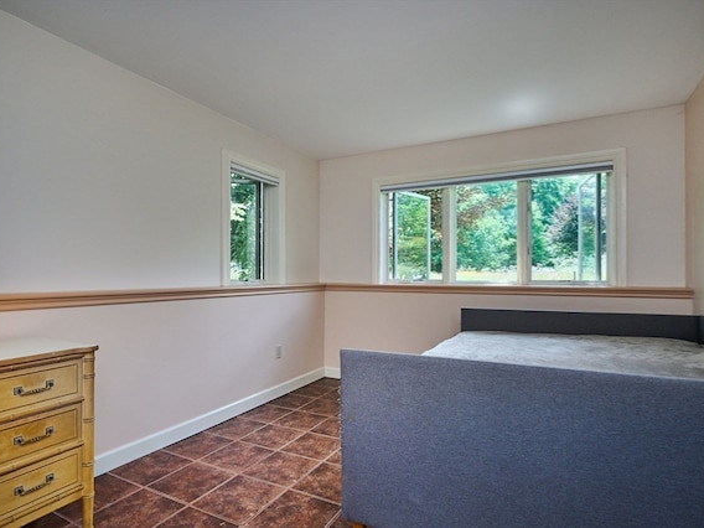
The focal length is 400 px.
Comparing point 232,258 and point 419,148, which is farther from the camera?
point 419,148

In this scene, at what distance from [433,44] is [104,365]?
8.33 ft

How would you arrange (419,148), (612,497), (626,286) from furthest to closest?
(419,148) > (626,286) > (612,497)

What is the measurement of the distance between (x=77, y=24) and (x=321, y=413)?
2913mm

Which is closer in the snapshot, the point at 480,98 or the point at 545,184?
the point at 480,98

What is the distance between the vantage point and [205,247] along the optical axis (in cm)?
294

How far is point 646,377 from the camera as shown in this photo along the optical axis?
1.27 metres

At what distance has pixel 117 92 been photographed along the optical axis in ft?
7.71

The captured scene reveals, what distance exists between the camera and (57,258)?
2043 millimetres

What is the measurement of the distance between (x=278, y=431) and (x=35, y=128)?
2311 millimetres

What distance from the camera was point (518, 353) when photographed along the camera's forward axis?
242 centimetres

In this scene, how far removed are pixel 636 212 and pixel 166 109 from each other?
353 centimetres

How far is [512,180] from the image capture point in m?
3.59

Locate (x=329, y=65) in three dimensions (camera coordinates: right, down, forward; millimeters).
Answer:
(-140, -1191, 2403)

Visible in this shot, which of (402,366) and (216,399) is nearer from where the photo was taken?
(402,366)

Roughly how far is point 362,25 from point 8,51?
1712mm

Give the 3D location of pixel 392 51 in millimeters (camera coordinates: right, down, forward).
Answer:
(223, -1190, 2259)

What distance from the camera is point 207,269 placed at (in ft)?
9.74

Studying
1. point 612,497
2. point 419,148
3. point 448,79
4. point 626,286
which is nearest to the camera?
point 612,497

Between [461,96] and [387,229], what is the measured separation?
163 centimetres

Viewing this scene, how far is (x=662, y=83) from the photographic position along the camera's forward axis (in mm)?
2732

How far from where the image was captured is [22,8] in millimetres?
1819

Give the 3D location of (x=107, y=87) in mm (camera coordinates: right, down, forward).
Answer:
(-1430, -1030, 2295)
